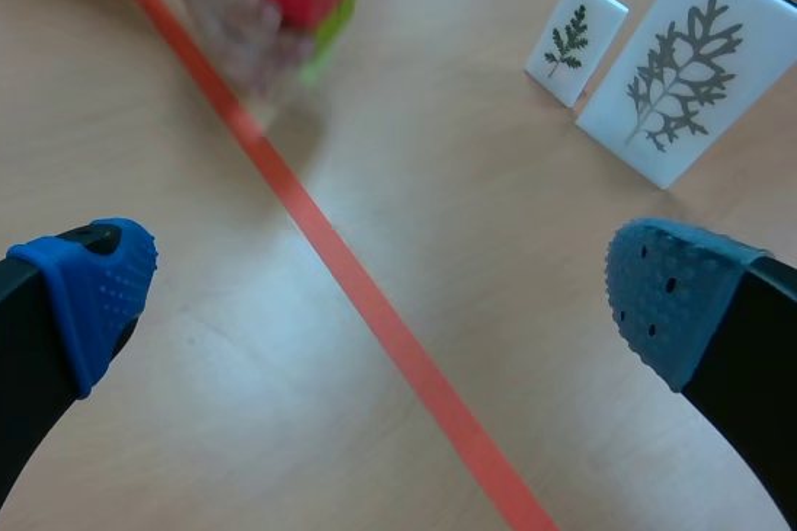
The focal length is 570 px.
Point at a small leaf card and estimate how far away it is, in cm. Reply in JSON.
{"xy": [576, 41], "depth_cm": 46.2}
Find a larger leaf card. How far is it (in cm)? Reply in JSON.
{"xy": [685, 72], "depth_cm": 39.5}
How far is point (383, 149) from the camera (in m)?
0.408
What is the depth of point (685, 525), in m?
0.282
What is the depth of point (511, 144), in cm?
43.3
